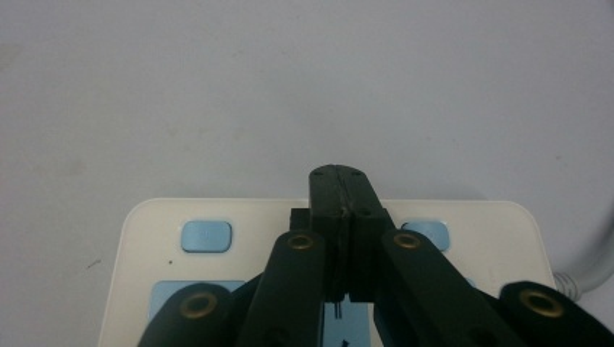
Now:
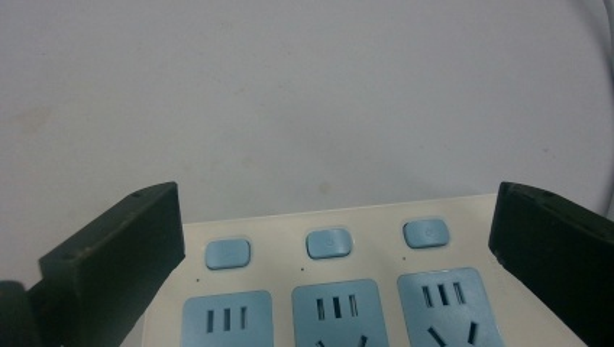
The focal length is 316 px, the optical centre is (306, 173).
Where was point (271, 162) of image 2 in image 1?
[265, 137]
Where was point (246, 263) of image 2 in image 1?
[226, 249]
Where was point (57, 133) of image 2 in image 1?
[27, 77]
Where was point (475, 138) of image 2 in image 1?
[487, 135]
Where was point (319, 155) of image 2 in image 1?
[318, 135]
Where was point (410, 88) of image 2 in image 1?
[425, 72]
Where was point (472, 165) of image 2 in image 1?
[480, 164]
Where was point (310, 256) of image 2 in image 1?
hidden
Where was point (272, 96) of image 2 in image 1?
[274, 63]
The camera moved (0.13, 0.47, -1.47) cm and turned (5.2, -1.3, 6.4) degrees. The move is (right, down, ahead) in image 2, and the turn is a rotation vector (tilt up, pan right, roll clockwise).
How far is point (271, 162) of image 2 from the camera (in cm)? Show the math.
In image 1: (265, 137)
Lens distortion: small
Corrected for the turn = (265, 137) rotated by (-5.2, 1.3, -6.4) degrees = (270, 170)
Parallax in y = 170 - 162 = 8 px, too small to triangulate
Estimated depth: about 18.5 cm
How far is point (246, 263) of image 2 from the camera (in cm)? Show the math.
In image 1: (226, 249)
Lens distortion: small
Corrected for the turn = (226, 249) rotated by (-5.2, 1.3, -6.4) degrees = (242, 288)
Parallax in y = 288 - 263 = 25 px
Pixels from centre = 288 - 173 = 115 px
Depth = (focal length * move down - pixels from centre * move ahead) / parallax = (316 * 0.47 - 115 * (-1.47)) / 25 = (148.52 - (-169.05)) / 25 = 317.57 / 25 = 12.7 cm
